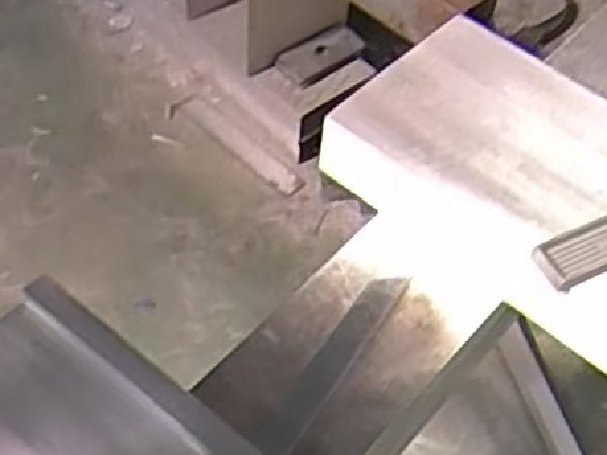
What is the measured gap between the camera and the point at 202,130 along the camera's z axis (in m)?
1.40

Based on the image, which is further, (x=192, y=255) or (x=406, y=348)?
(x=192, y=255)

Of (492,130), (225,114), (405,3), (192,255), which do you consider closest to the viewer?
(492,130)

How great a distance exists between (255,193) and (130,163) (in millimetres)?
189

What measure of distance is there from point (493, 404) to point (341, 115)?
0.63 metres

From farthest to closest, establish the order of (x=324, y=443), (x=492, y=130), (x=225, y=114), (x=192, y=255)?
1. (x=225, y=114)
2. (x=192, y=255)
3. (x=492, y=130)
4. (x=324, y=443)

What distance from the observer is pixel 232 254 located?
125.2 cm

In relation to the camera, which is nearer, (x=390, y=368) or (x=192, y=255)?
(x=390, y=368)

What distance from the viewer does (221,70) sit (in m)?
1.39

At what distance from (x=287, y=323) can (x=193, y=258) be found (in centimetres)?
69.5

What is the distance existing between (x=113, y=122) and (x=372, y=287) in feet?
2.98

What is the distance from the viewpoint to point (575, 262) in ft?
1.75

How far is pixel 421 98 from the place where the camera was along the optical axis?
2.031 feet

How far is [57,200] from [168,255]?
17.9 centimetres

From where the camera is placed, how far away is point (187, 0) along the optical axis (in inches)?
57.18

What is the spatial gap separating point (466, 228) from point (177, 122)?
2.920ft

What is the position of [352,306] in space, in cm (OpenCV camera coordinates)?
(3.0, 4.8, 56.9)

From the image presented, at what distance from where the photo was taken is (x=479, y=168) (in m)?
0.59

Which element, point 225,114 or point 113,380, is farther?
point 225,114

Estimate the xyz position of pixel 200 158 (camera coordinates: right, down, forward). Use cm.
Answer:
(-15.1, -10.2, 136.0)

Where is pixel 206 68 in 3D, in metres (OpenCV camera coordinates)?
(-0.147, -0.243, 1.414)

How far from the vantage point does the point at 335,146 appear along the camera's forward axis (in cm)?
60.6

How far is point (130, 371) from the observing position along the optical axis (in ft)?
1.55
